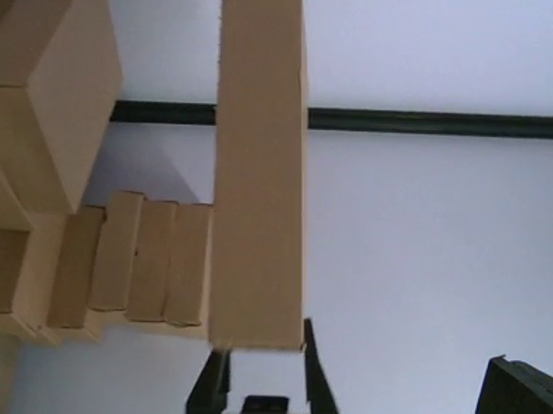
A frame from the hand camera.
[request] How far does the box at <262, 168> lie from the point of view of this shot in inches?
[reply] 15.3 inches
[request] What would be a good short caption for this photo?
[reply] Gripper with a long cardboard box
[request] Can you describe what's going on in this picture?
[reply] A black gripper at the bottom of the view is at the end of a long, plain cardboard box. More brown cardboard boxes of different sizes are grouped on the left. Behind them is a pale surface crossed by a dark strip.
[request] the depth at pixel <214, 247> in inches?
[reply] 14.7 inches
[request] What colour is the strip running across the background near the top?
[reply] Very dark, close to black
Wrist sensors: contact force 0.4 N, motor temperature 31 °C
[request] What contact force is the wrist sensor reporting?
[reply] 0.4 N
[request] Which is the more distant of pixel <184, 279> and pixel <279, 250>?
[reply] Pixel <184, 279>
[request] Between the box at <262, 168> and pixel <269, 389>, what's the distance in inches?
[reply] 20.3 inches
